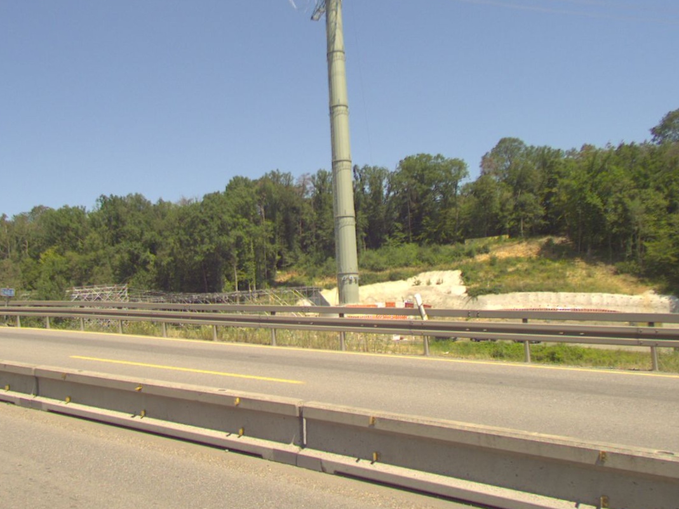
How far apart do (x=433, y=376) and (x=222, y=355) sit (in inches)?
186

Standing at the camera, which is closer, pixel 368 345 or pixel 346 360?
pixel 346 360

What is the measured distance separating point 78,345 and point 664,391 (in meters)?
12.3

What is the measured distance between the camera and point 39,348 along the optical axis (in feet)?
47.5

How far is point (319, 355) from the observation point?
42.7ft

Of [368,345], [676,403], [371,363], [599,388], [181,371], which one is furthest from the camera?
[368,345]

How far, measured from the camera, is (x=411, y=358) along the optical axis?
1248 centimetres

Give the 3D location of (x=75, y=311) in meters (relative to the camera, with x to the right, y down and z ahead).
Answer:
(-8.43, 1.79, 19.33)

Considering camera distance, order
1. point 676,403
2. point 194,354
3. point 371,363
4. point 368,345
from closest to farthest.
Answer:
point 676,403 < point 371,363 < point 194,354 < point 368,345

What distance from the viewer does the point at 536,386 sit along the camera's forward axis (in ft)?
30.0

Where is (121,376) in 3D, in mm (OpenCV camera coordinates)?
(-3597, 1965, 10013)

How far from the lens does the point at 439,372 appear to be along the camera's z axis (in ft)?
34.5

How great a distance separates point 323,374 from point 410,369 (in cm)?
150

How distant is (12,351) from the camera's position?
536 inches

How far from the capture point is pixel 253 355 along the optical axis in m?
13.4

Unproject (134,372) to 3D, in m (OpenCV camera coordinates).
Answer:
(-3.53, 1.97, 10.50)

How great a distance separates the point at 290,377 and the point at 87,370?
3684 millimetres

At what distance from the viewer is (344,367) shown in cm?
1125

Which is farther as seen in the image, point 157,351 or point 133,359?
point 157,351

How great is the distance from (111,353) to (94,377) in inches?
139

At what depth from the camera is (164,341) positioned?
1620 centimetres

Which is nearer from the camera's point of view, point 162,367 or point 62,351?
point 162,367

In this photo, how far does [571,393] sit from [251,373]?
469 cm
